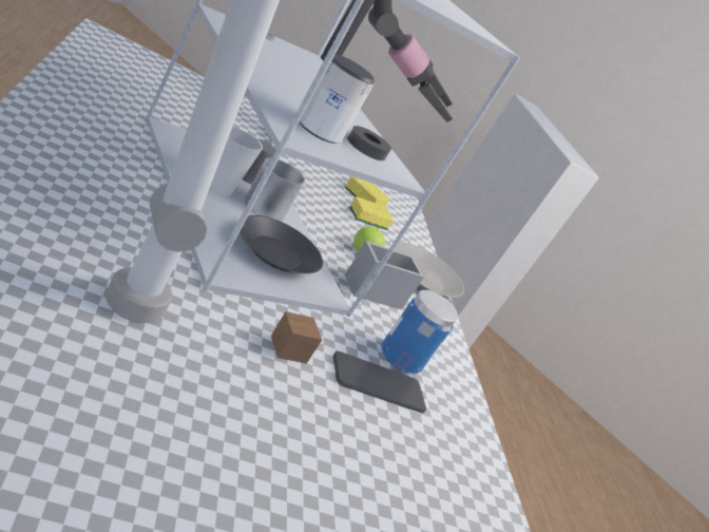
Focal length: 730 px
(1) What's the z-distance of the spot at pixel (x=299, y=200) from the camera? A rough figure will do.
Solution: Approximately 151 cm.
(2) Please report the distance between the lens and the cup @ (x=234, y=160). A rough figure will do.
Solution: Approximately 129 cm.
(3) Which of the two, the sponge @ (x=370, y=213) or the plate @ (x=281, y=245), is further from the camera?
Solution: The sponge.
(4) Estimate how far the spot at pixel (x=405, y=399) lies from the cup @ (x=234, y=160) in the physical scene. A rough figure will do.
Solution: Approximately 52 cm.
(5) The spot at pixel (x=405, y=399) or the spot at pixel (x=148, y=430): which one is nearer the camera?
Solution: The spot at pixel (x=148, y=430).
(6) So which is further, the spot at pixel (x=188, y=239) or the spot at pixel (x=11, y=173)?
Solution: The spot at pixel (x=11, y=173).
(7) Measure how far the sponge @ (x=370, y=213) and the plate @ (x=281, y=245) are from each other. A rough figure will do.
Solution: Approximately 35 cm.
